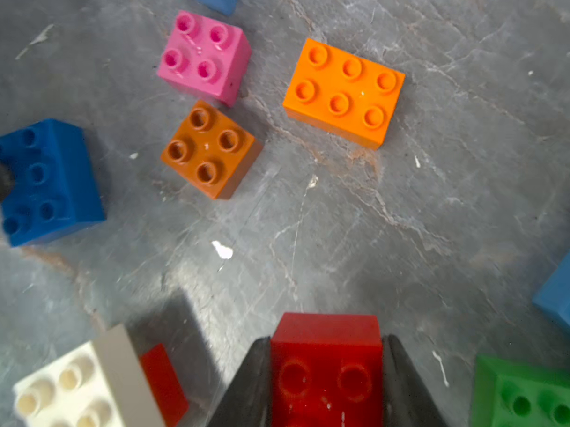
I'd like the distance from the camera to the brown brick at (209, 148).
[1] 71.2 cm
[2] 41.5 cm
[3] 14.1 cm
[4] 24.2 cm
3
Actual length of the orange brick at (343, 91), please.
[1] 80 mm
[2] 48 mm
2
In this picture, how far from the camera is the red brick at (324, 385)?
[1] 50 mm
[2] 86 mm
2
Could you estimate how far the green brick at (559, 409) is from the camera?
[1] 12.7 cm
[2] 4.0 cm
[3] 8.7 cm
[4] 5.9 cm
1
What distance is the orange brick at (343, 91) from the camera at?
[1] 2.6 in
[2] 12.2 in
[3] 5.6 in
3
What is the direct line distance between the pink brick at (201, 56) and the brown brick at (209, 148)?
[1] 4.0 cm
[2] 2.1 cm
1
